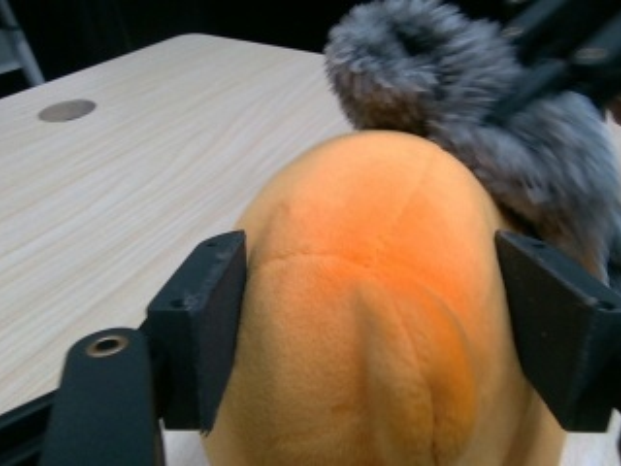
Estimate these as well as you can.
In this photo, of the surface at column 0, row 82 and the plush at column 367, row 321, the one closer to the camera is the plush at column 367, row 321.
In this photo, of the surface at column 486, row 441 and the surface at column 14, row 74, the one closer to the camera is the surface at column 486, row 441.
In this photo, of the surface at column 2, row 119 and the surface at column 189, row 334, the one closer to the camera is the surface at column 189, row 334.
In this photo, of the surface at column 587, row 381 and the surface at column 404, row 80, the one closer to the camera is the surface at column 587, row 381.
